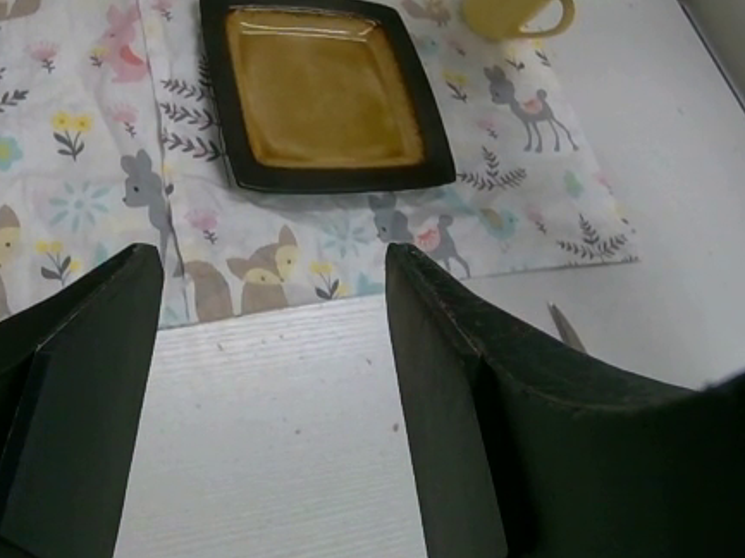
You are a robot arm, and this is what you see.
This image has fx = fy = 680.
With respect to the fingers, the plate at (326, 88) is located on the right.
